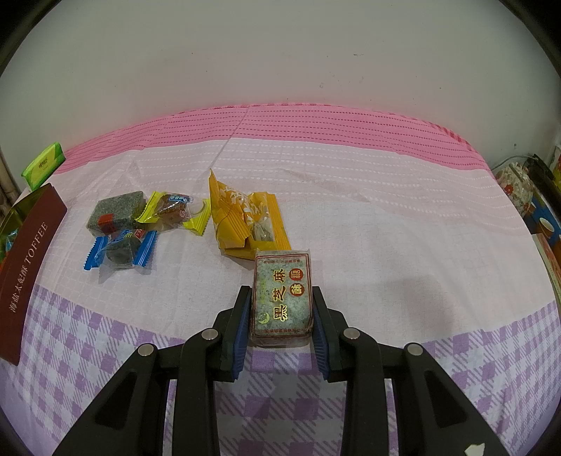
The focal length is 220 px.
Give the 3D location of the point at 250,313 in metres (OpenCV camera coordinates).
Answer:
(-0.014, 0.037, 0.101)

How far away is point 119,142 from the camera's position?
0.313 m

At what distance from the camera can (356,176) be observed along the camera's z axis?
0.691ft

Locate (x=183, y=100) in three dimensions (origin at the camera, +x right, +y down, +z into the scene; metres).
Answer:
(-0.192, -0.276, 0.336)

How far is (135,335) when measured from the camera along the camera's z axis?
0.348ft

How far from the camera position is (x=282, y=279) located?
0.109 metres

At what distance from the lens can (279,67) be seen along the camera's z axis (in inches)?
11.67

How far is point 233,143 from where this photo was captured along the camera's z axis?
0.256 meters

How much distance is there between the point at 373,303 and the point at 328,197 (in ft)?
0.333

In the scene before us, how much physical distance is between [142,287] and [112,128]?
491mm

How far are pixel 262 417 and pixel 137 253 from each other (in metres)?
0.136

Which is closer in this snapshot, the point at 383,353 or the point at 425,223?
the point at 383,353

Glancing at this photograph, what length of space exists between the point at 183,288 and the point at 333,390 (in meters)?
0.110

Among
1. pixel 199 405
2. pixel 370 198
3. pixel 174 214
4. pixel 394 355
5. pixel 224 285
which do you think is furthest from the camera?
pixel 370 198

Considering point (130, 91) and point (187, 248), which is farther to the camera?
point (130, 91)

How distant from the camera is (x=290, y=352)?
0.348 feet

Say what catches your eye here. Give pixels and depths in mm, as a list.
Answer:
- yellow-wrapped candy [174,210]: 155 mm
- blue-wrapped candy [121,249]: 129 mm
- yellow packet [242,218]: 129 mm
- dark green block [116,210]: 146 mm
- green sesame cake packet [282,298]: 103 mm

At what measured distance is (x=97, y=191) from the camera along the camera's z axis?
0.687ft
